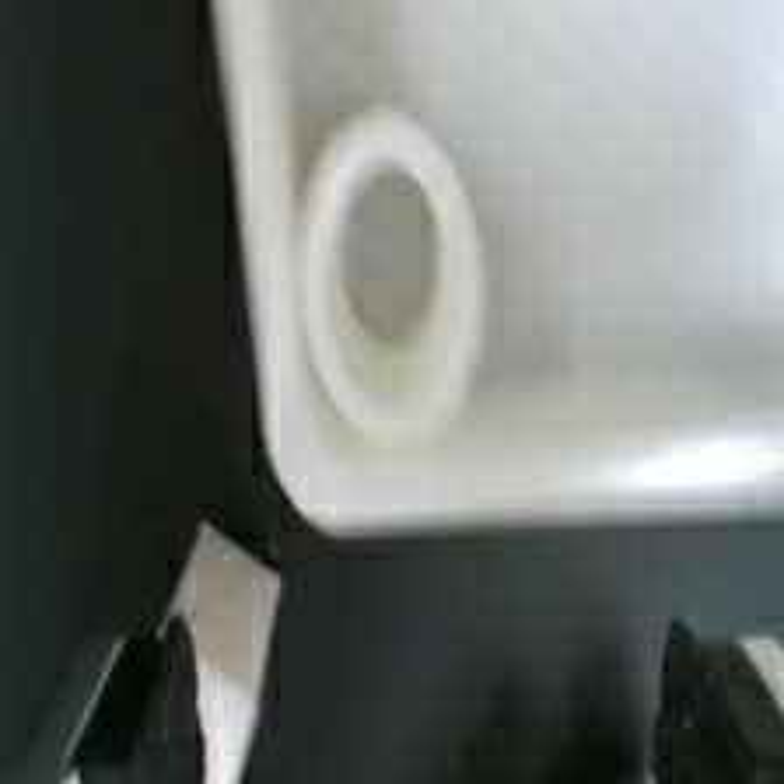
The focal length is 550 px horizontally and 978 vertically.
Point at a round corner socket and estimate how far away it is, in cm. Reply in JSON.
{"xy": [386, 274], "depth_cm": 13.2}
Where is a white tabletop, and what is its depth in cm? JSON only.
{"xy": [561, 211], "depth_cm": 13.2}
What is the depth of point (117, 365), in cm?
13.6
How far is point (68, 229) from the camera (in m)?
0.130
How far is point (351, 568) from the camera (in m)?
0.145
